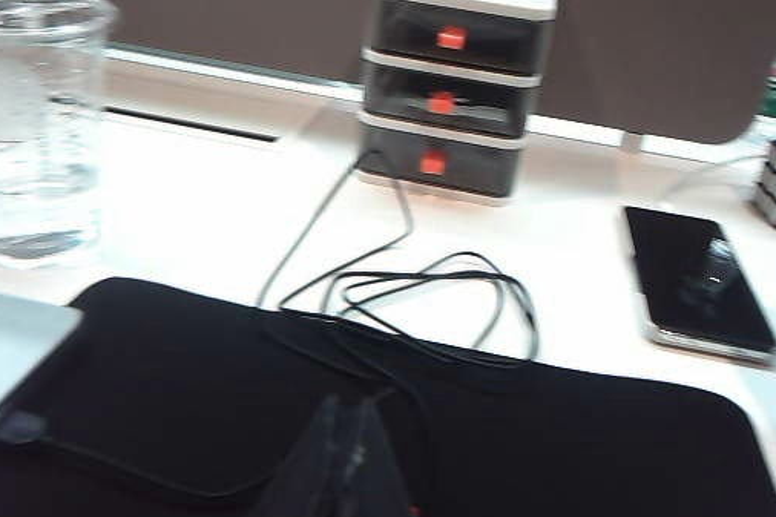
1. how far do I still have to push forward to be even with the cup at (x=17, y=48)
9.9 in.
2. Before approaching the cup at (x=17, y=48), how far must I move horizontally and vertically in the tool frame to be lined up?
Left by 7.5 in, down by 2.0 in.
